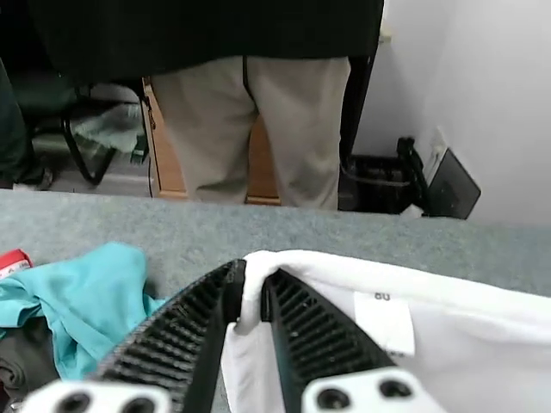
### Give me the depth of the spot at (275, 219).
Its depth is about 61.4 cm.

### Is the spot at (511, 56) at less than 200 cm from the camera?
Yes

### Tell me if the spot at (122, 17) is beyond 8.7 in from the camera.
Yes

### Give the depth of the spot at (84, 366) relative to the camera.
Roughly 43.1 cm from the viewpoint.

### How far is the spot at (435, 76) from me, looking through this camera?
The depth is 144.5 cm.

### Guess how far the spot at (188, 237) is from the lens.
The camera is 58.6 cm from the spot at (188, 237).

